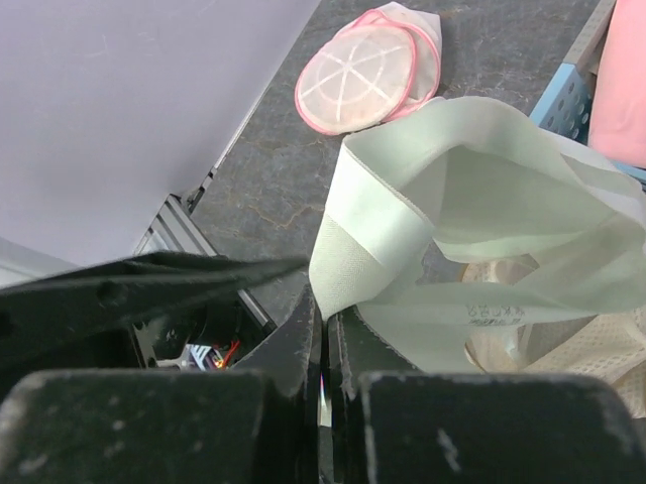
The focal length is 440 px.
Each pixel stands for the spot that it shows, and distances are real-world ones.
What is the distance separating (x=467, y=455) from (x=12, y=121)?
734 millimetres

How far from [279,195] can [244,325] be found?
0.602ft

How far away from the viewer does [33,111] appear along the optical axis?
1.981 feet

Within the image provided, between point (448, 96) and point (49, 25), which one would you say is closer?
point (448, 96)

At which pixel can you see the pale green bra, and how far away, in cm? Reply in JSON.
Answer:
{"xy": [471, 202], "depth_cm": 18.3}

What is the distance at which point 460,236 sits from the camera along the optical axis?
0.637 ft

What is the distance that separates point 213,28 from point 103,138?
0.790ft

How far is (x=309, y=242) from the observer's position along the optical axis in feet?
1.81

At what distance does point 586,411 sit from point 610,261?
197 millimetres

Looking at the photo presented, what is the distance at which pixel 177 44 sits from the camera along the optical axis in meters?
0.66

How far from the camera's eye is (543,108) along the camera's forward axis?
32.7 cm

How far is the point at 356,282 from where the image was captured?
115mm

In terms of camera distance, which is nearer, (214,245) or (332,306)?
(332,306)

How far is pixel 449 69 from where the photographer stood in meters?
0.49

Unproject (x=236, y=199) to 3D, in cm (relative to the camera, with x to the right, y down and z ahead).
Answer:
(-13.1, -6.5, 66.7)

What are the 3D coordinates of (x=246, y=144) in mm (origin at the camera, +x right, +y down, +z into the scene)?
(-120, -153, 692)

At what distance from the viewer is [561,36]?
42.1 centimetres

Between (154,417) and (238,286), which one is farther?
(238,286)
